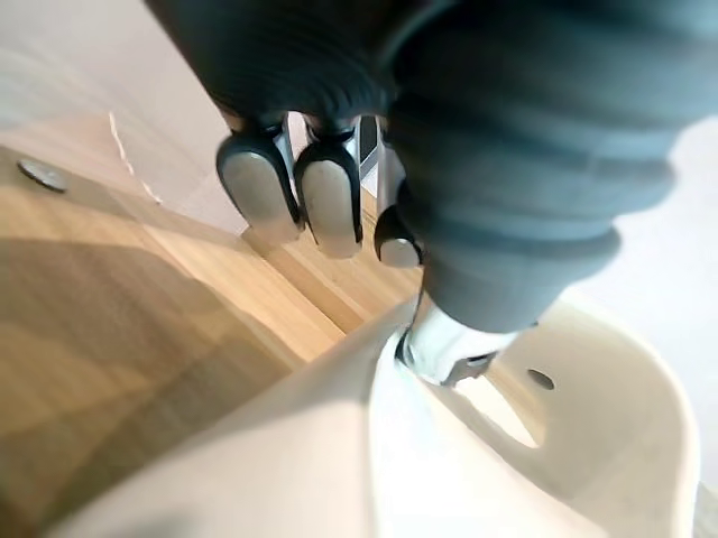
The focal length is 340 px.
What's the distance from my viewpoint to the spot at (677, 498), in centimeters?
8.1 cm or so.
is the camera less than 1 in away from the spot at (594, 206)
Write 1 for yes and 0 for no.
0
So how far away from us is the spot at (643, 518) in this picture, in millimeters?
It's roughly 80 mm from the lens.
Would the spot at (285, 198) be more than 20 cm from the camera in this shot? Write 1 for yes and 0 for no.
0
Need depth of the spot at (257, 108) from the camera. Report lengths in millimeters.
It's roughly 74 mm from the lens.
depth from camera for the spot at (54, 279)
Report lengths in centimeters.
It's 6.3 cm away.
